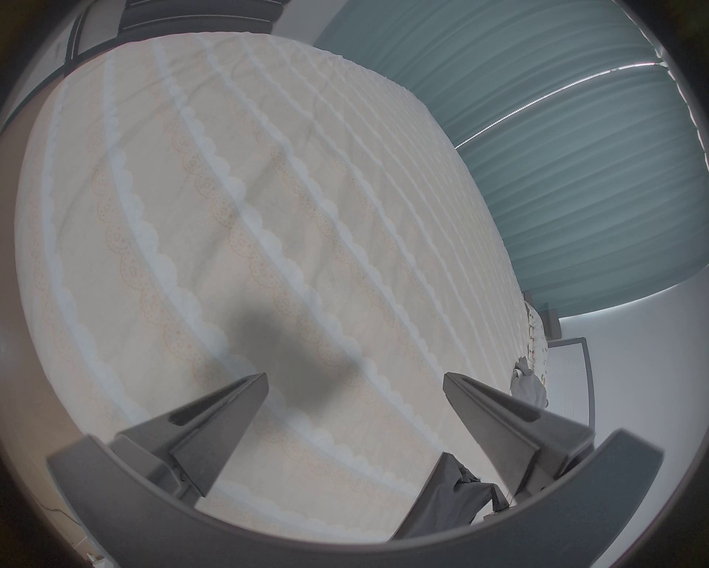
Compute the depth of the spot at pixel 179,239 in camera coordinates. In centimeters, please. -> 10.1 cm
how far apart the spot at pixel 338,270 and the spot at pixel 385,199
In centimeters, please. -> 14.2 cm
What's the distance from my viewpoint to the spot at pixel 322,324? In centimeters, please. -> 15.7 cm
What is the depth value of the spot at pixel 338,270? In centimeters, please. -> 17.9 cm
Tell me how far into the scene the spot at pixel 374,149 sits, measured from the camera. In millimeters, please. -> 279 mm
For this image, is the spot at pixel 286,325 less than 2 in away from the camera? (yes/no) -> no
